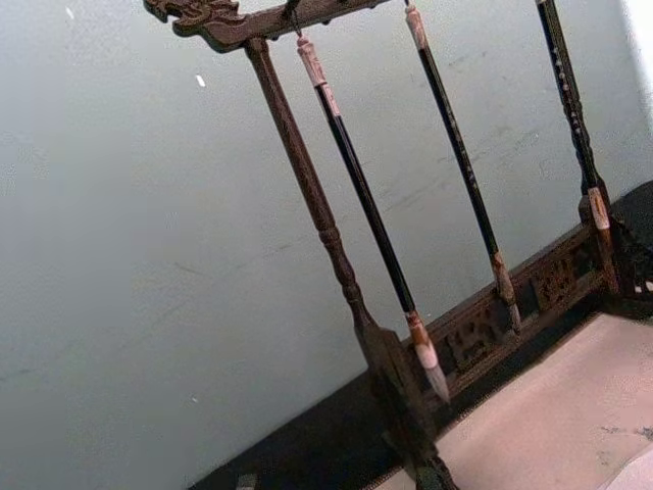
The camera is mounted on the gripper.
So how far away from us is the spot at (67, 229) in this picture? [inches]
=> The camera is 13.7 in from the spot at (67, 229).
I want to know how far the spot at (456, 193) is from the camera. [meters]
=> 0.479 m.
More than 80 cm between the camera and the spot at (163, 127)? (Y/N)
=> N
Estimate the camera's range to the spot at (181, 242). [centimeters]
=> Looks like 38.2 cm.
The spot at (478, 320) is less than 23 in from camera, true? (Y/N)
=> Y
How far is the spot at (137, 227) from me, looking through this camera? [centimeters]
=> The spot at (137, 227) sits about 36.7 cm away.
